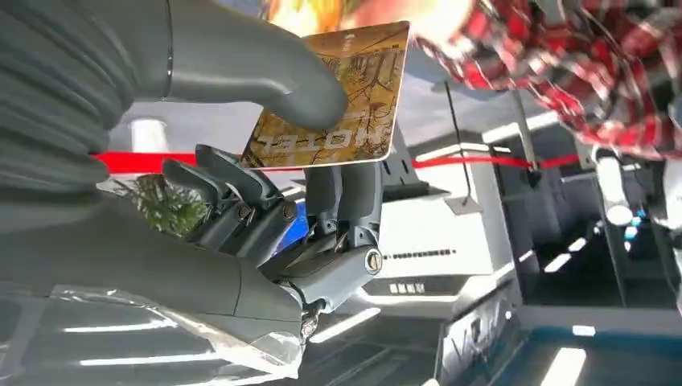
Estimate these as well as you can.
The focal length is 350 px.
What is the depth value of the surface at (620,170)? 148.4cm
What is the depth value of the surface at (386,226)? 522.3cm
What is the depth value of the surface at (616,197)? 148.0cm
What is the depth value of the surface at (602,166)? 150.0cm
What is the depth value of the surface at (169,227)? 267.1cm
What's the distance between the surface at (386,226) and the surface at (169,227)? 324.8cm
